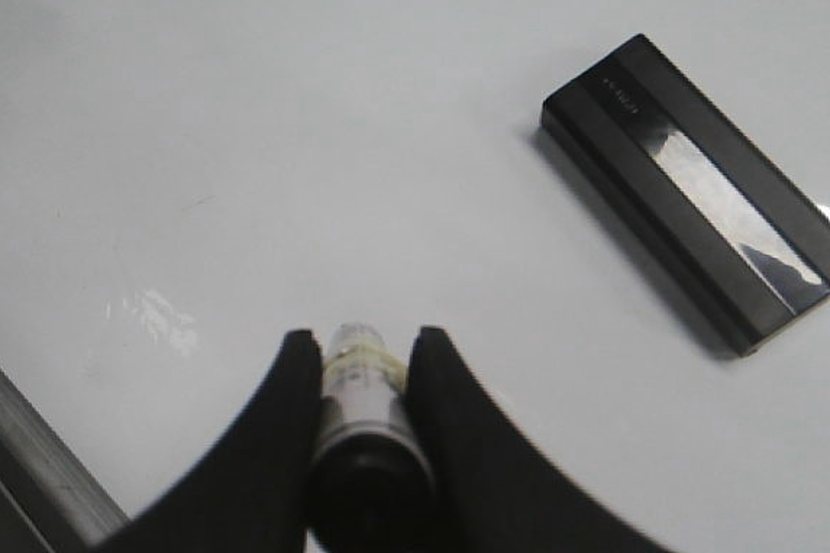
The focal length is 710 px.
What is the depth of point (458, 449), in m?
0.08
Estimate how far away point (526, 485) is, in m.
0.07
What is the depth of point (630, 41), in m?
0.29
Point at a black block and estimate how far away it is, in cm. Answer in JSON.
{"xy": [693, 207], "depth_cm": 26.9}
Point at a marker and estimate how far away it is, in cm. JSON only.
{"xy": [364, 387], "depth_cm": 10.0}
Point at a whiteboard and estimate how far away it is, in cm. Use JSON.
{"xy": [267, 76], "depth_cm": 37.1}
